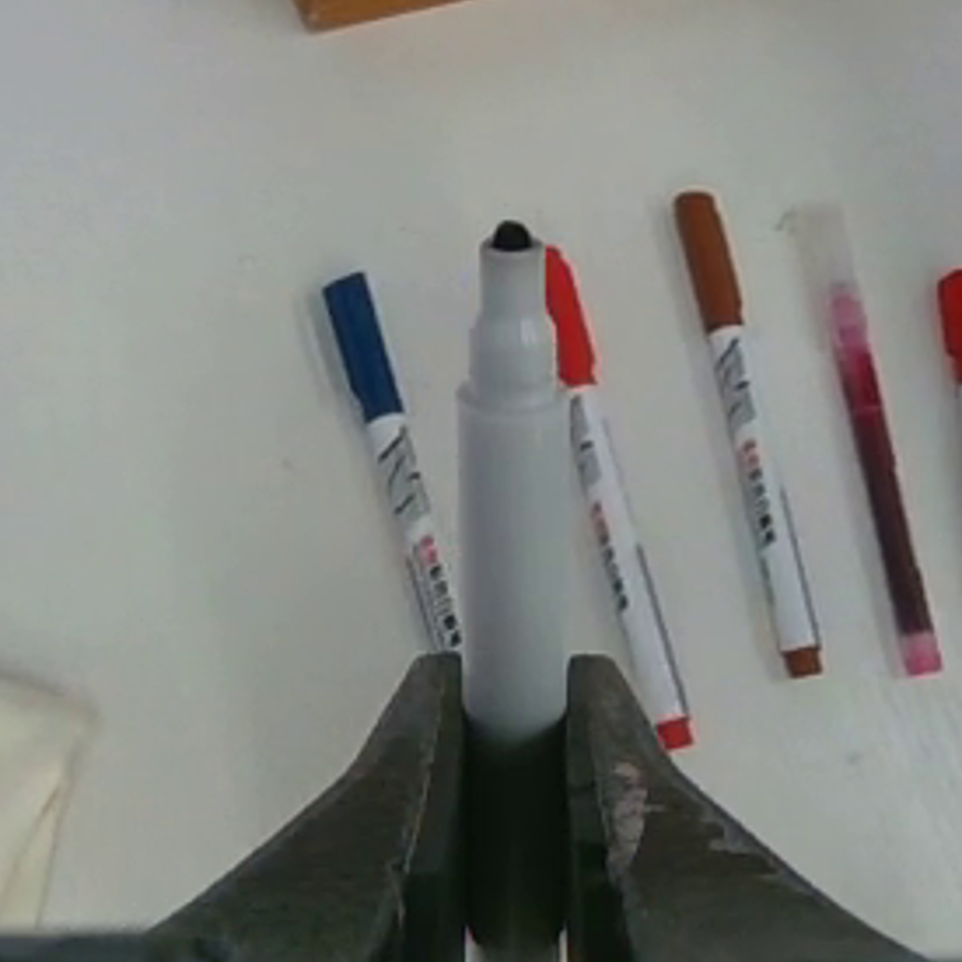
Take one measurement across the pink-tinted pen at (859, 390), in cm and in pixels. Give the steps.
Actual size ≈ 14.1 cm
Edges: (811, 211), (935, 675)
Size in pixels = sqrt((935 - 811)^2 + (675 - 211)^2) = 480 px
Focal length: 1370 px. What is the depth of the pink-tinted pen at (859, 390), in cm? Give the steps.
Depth = focal length * actual size / size in pixels = 1370 * 14.1 / 480 = 40.2 cm
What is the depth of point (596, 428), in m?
0.365
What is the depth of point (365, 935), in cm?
7.8
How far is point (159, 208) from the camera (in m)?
0.361
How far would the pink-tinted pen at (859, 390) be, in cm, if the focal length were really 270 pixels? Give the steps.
Depth = focal length * actual size / size in pixels = 270 * 14.1 / 480 = 7.9 cm
